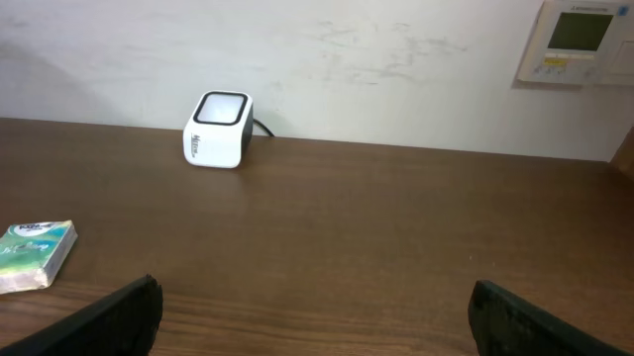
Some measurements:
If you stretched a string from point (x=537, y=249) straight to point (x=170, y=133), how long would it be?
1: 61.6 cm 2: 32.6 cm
1
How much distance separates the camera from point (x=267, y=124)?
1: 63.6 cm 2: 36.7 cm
1
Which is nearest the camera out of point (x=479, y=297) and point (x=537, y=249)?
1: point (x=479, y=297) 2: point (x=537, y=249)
1
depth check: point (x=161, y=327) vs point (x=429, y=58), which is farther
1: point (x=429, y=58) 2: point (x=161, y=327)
1
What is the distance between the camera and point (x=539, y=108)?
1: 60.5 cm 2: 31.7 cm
1
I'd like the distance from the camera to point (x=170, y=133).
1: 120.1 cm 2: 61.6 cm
2
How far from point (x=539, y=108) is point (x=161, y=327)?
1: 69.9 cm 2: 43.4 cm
1
